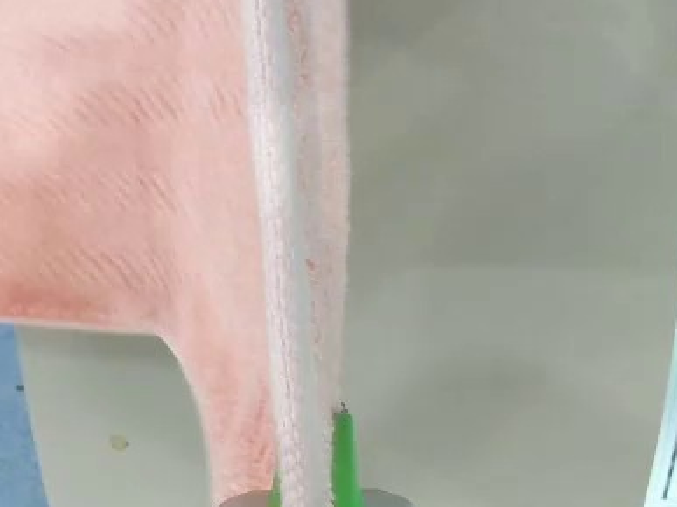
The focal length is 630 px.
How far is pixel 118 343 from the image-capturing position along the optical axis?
54.4 centimetres

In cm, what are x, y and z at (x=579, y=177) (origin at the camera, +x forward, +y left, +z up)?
(46.5, -18.7, 6.0)

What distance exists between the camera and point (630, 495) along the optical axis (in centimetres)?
50.7

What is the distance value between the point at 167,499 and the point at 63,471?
11.7 centimetres

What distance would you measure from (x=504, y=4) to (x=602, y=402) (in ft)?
1.093

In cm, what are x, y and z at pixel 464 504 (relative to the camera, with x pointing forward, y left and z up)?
(53.0, -11.4, -22.3)

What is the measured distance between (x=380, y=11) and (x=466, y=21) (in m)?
0.066

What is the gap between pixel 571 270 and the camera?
0.479 metres

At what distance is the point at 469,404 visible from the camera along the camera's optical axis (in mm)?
511

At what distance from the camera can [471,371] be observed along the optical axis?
1.659 ft

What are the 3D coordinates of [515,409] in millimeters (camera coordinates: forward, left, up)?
(507, -149, -130)

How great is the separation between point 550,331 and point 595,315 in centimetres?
4.0

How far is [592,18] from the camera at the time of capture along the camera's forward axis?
441 millimetres

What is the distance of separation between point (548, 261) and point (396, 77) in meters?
0.185

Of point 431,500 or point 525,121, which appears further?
point 431,500

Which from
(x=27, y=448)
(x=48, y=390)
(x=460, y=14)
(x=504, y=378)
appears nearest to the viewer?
(x=460, y=14)

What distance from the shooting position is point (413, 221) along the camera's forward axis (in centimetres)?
48.9

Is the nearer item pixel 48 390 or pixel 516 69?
pixel 516 69

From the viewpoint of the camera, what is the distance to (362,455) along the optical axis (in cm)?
53.2

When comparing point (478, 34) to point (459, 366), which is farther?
point (459, 366)

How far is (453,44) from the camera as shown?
0.460m

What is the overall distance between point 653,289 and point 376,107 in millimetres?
265

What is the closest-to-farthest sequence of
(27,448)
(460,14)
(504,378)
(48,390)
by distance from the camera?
(460,14) → (504,378) → (48,390) → (27,448)
